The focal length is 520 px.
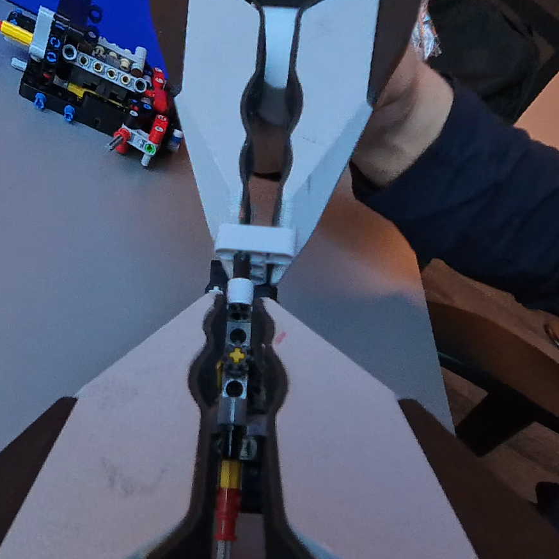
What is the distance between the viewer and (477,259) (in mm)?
379

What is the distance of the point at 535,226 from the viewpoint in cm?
37.1

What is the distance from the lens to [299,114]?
0.17 metres

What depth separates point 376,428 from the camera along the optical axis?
0.09 m

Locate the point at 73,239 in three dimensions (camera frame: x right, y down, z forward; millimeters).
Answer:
(-98, -17, 241)

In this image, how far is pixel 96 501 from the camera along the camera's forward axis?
0.228 feet

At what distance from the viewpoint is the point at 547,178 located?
365mm

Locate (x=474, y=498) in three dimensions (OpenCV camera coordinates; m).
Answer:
(0.028, 0.033, 0.075)

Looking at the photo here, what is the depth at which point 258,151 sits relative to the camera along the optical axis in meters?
0.25

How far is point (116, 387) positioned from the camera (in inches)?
3.69

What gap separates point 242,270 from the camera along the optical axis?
0.15m
